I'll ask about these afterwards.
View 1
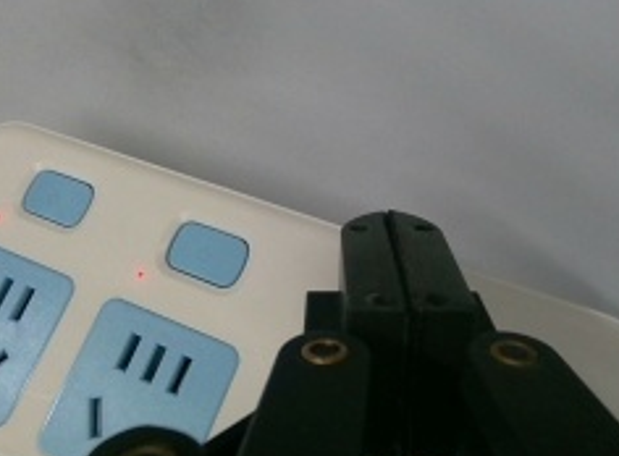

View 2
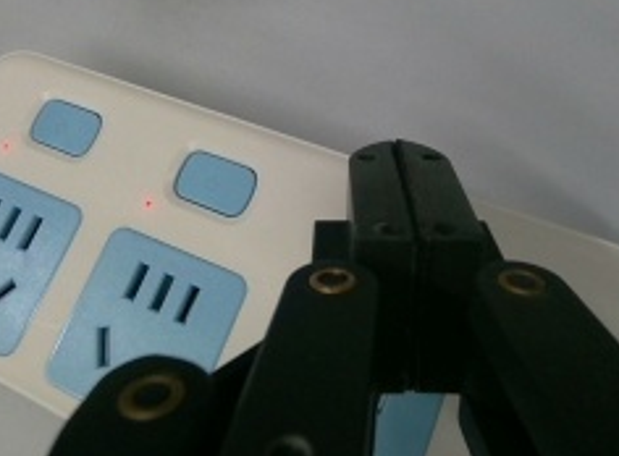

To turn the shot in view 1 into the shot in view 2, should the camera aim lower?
Yes
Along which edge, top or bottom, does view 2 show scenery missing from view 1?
Bottom
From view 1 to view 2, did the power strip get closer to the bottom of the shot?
No
